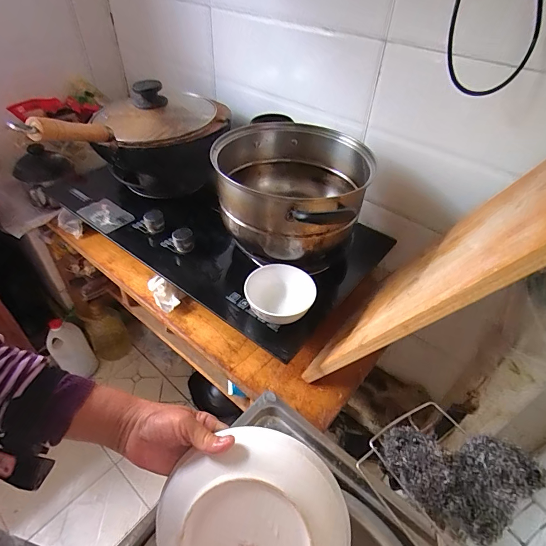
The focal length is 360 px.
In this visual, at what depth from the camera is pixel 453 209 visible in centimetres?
63.4

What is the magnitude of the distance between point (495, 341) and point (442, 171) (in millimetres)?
312

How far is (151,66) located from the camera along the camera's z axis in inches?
39.27

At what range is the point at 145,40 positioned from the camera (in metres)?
0.956

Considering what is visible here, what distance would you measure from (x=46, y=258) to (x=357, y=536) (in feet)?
4.033

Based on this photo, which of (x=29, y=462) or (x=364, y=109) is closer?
(x=29, y=462)

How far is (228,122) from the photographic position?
75.7cm

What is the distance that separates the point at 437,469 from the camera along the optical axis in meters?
0.340

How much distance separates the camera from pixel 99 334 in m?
1.395

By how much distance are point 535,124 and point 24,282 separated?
1571mm

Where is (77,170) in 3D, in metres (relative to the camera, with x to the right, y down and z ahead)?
(-0.538, -0.282, 0.981)

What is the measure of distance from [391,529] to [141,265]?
2.163ft

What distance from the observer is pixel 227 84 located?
2.854ft

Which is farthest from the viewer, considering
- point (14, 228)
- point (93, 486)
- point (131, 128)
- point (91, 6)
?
point (93, 486)

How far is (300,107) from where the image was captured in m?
0.755

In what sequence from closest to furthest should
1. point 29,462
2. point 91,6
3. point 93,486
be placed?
point 29,462 < point 91,6 < point 93,486

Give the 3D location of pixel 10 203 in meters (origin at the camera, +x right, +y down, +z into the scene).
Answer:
(-0.660, -0.175, 0.896)

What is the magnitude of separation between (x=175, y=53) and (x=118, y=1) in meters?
0.215

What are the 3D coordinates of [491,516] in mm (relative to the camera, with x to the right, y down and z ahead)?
(202, 226, 330)

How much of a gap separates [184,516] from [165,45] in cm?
101.6

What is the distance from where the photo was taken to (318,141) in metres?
0.673

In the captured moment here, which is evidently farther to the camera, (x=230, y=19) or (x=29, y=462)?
(x=230, y=19)

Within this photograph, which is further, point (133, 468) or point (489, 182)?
point (133, 468)
